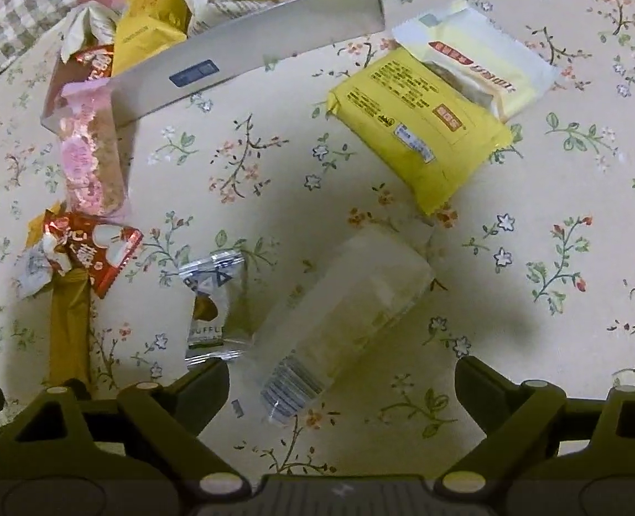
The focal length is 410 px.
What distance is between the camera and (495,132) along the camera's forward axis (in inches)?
7.21

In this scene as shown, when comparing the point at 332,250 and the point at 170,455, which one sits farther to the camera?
the point at 332,250

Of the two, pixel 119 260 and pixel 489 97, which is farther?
pixel 119 260

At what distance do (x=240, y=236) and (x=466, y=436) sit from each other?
0.154m

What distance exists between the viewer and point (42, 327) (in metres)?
0.250

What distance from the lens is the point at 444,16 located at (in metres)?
0.206

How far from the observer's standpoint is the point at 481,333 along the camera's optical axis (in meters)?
0.175

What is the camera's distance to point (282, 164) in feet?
0.731

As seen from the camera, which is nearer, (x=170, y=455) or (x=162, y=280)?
(x=170, y=455)

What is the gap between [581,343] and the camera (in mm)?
161

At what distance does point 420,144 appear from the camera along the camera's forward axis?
0.591 ft

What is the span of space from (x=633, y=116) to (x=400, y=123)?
14.6 centimetres

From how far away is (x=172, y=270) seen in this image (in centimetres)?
23.2

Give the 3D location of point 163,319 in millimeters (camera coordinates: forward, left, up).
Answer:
(226, 90, -35)

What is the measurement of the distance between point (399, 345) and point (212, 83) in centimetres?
20.1

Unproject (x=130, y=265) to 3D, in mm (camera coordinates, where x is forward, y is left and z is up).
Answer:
(242, 119, -4)

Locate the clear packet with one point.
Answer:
(339, 320)

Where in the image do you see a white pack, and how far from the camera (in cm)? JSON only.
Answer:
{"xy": [478, 57], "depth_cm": 19.6}

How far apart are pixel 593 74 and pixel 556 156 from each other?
72 mm
